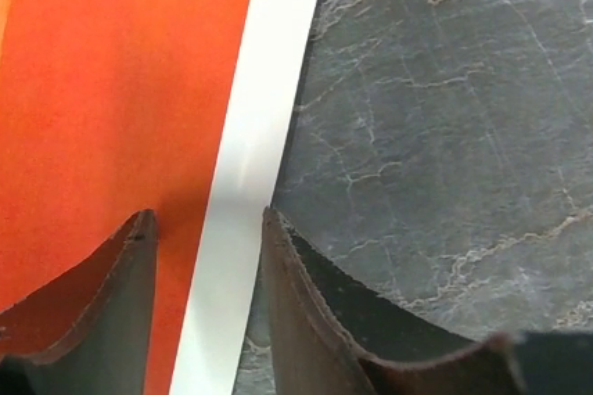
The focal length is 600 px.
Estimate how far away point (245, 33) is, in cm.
14.6
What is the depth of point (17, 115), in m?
0.16
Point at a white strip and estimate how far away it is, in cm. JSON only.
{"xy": [273, 60], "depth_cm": 14.6}
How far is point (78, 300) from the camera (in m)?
0.09
